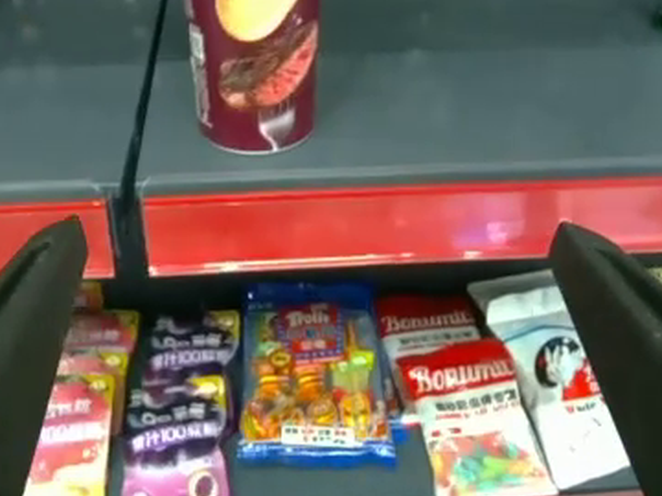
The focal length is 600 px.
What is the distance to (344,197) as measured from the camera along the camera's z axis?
299mm

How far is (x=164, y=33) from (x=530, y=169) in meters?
0.269

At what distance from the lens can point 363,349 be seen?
2.257 ft

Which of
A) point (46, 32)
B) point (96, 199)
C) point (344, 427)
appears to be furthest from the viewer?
point (344, 427)

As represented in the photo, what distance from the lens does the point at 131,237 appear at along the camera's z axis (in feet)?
0.986

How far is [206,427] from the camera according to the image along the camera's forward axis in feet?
2.039

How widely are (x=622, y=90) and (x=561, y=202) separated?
0.119 metres

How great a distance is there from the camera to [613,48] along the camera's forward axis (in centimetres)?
43.3

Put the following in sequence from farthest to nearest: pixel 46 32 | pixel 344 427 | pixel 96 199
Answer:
pixel 344 427, pixel 46 32, pixel 96 199

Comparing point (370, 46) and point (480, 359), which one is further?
point (480, 359)

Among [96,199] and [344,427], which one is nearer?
[96,199]

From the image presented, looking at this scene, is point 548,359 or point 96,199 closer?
point 96,199

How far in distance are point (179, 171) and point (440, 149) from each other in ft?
0.450

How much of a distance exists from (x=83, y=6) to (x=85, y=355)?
387mm

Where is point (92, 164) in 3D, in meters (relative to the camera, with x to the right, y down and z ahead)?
(-0.125, -0.044, 0.306)

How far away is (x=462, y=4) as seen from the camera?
1.584 ft

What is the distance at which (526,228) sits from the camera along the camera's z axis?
31.9cm

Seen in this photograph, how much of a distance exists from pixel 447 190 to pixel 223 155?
0.381 ft

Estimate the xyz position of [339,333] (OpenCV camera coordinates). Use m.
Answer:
(0.008, 0.100, 0.699)

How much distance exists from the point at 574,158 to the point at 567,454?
427mm

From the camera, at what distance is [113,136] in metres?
0.326

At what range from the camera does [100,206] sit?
0.288m

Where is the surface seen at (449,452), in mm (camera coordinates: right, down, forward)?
(120, 211, 625)
